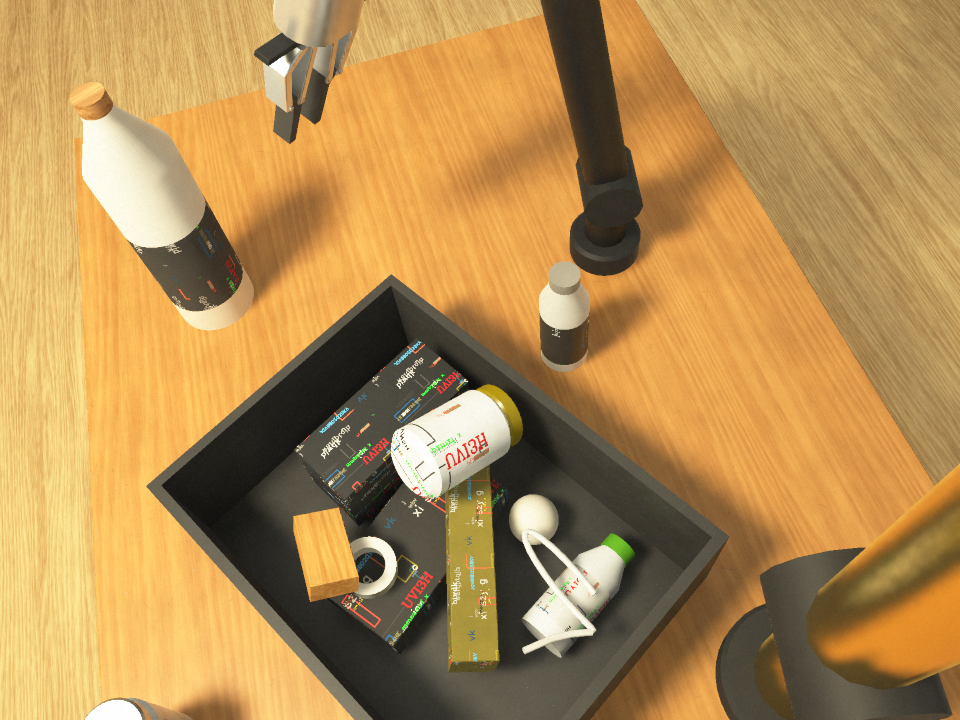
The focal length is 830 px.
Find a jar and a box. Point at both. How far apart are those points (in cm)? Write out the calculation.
Jar: pixel (456, 440), depth ≈ 68.7 cm
Box: pixel (369, 428), depth ≈ 76.8 cm
Difference across the image ≈ 8.3 cm
Depth difference = 76.8 − 68.7 = 8.1 cm
Straight-line distance = √(difference across the image² + depth difference²) = √(8.3² + 8.1²) = 11.6 cm
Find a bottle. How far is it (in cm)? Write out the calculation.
Position in the image: (564, 318)
Edge pixels: (539, 316), (588, 316)
Size in the image = 588 − 539 = 49 px
Physical size ≈ 4.8 cm
Distance = focal length × physical size / size in the image = 830 × 4.8 / 49 = 81.3 cm
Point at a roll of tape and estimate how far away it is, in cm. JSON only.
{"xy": [389, 566], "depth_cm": 73.5}
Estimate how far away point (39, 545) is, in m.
1.546
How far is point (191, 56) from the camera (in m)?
2.208
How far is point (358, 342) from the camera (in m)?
0.833
